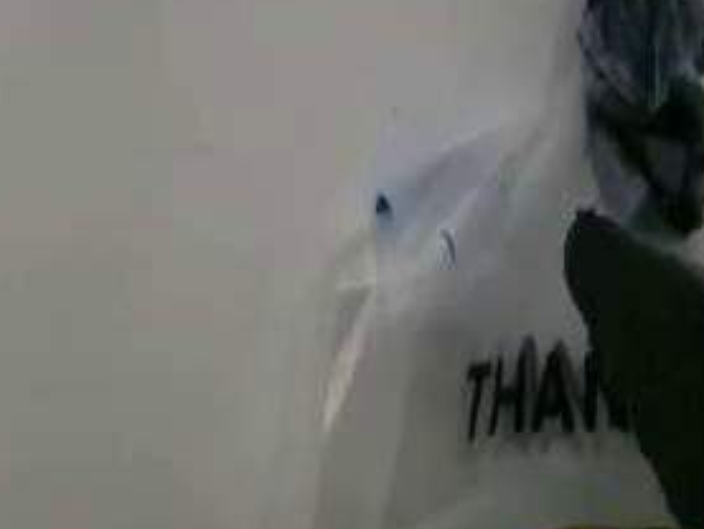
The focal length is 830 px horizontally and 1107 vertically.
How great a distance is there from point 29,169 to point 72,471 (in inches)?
4.27

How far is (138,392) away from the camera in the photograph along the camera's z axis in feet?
1.260

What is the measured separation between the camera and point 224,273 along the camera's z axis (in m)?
0.397

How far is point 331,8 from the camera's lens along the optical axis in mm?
409

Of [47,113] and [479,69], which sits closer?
[47,113]

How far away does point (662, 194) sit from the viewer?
451 mm

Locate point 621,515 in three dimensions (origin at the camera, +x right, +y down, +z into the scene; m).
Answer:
(0.130, 0.093, 0.455)

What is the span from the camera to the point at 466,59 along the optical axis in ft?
1.445

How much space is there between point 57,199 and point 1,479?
0.330 feet

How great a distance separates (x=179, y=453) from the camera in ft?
1.296

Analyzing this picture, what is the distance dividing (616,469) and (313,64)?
214 mm

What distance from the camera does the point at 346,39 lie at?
413 mm

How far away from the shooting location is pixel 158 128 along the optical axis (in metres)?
0.378

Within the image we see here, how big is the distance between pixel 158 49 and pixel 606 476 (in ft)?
0.893

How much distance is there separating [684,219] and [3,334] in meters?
0.335

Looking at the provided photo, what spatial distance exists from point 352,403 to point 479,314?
0.071 metres

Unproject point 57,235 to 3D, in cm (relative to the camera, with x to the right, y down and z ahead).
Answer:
(-13.4, -1.0, 36.2)

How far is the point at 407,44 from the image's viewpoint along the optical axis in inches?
16.80

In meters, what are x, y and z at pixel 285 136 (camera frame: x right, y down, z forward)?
(-0.032, -0.046, 0.404)
